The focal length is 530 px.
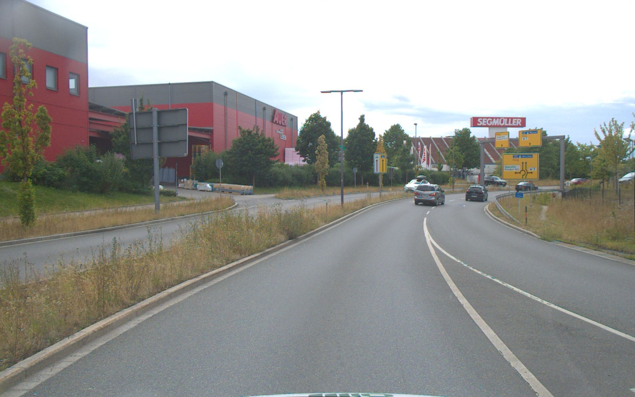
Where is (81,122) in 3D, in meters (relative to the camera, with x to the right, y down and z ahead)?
(-17.82, -5.14, 39.45)

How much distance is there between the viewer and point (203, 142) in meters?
61.9

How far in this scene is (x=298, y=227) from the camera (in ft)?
53.4

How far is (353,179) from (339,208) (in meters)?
43.9

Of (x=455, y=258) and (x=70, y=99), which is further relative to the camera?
(x=70, y=99)

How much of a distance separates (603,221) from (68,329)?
936 inches

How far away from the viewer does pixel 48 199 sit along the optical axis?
2823 centimetres

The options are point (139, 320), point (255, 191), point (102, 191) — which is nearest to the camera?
point (139, 320)

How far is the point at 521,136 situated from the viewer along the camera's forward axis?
7029 centimetres

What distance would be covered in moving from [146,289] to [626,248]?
16127mm

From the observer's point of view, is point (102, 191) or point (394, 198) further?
point (394, 198)

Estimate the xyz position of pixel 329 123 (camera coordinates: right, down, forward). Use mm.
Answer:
(871, -8697, 67917)

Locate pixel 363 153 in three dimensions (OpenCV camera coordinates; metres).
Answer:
(5.85, -5.66, 75.49)

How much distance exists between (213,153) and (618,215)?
41.3 meters

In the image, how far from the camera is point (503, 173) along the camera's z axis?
138 ft

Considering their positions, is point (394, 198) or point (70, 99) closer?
point (70, 99)

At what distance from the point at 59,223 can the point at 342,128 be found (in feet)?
55.8

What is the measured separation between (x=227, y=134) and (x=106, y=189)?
106 feet

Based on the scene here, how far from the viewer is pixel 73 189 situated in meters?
31.7

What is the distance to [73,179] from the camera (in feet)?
106

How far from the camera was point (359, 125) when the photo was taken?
3051 inches

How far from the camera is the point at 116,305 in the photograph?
7062mm

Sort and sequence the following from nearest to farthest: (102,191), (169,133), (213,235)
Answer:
(213,235) < (169,133) < (102,191)
